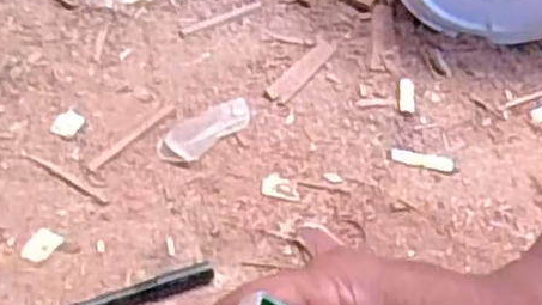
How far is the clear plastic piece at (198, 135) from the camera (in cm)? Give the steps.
Edges: (159, 155), (250, 111)
Physical size ≈ 7.3 cm
Apparent size = √((250 − 159)² + (155 − 111)²) = 101 px
Focal length ≈ 860 px
Depth = focal length × physical size ÷ apparent size = 860 × 7.3 ÷ 101 = 62.2 cm
